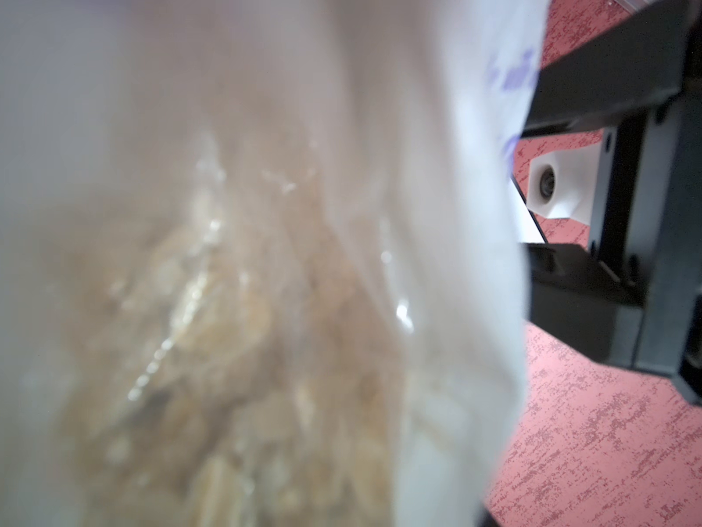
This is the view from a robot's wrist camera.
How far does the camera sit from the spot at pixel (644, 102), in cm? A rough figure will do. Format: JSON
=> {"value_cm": 7}
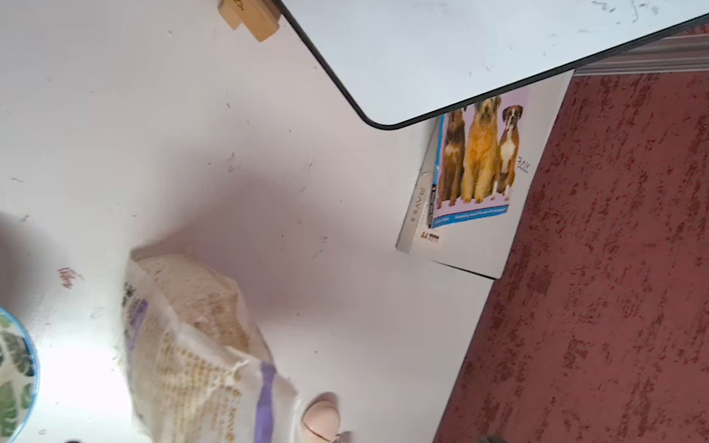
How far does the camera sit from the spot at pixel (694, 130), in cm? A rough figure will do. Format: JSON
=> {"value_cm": 65}
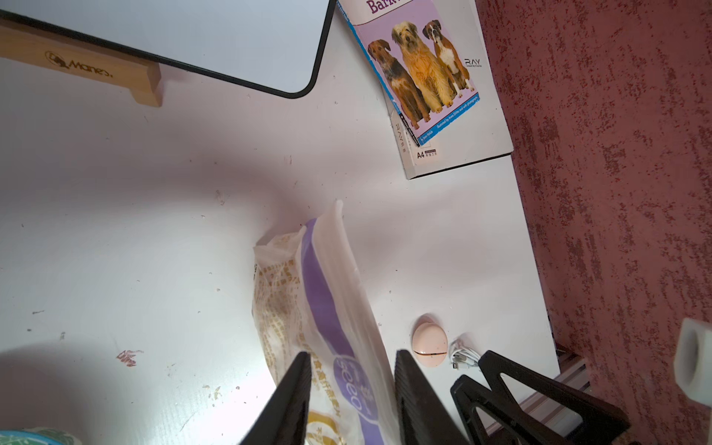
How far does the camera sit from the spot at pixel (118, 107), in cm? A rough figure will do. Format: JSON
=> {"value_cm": 24}
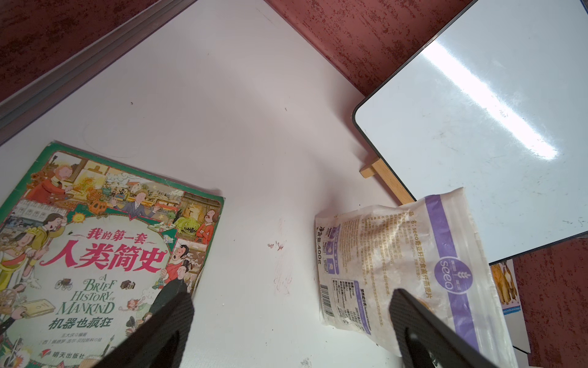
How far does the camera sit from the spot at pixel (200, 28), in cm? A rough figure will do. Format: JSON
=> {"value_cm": 35}
